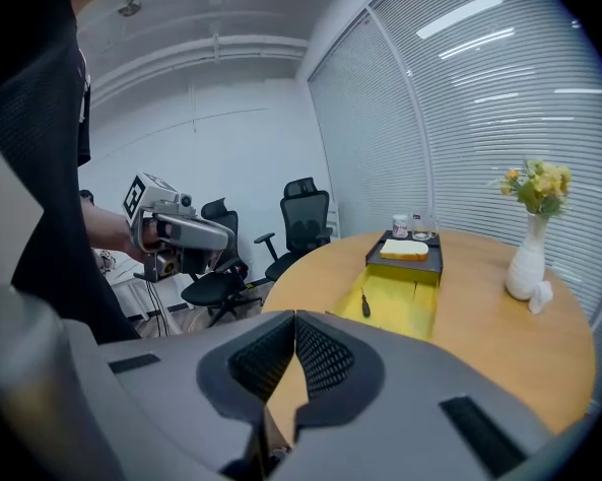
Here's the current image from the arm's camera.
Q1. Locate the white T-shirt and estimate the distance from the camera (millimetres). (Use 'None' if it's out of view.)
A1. None

